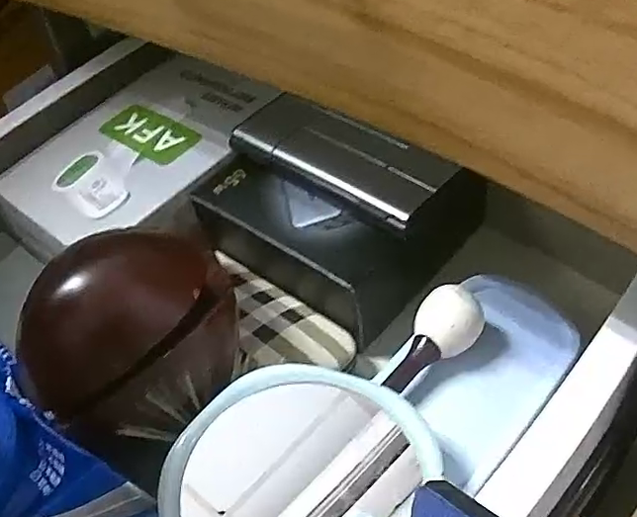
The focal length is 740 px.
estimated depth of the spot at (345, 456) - 9 in.
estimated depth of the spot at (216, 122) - 15 in.
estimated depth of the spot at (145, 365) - 9 in.
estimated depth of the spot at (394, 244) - 12 in.
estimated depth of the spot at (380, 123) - 9 in.
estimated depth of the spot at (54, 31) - 16 in.
